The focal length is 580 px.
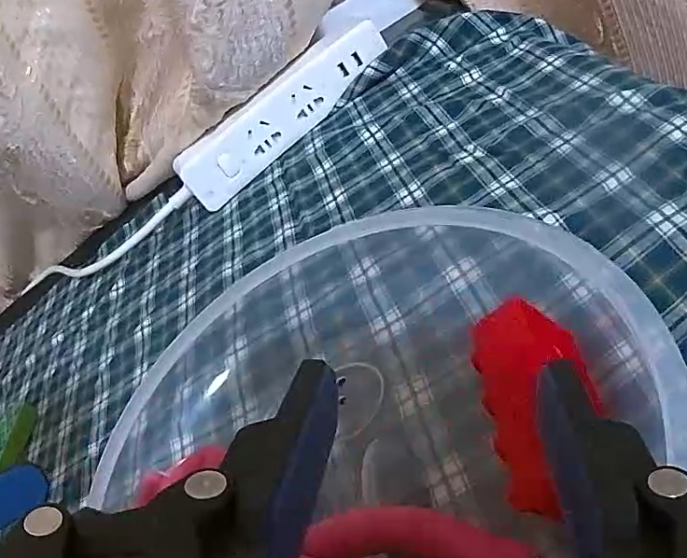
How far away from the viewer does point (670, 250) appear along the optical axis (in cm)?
18.0

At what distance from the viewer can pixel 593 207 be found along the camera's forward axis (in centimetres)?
21.6

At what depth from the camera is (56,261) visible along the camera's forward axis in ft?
1.818

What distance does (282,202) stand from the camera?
37.0 centimetres

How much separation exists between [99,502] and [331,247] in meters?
0.151

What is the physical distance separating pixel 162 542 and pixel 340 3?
491 mm

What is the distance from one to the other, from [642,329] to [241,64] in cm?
32.0

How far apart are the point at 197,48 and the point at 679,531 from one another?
36.7 centimetres

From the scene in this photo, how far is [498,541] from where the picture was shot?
0.140 metres

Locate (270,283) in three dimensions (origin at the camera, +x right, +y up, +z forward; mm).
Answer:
(-33, -2, 255)

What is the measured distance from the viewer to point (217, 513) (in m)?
0.080

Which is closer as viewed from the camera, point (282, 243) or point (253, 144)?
point (282, 243)

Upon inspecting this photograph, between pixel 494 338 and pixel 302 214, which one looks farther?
pixel 302 214

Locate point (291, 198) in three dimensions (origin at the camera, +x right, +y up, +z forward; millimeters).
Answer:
(-33, 51, 363)

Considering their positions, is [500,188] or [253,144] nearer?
[500,188]

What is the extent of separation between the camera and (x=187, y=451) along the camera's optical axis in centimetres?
25.6

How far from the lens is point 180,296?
1.193 feet

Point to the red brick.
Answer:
(523, 409)
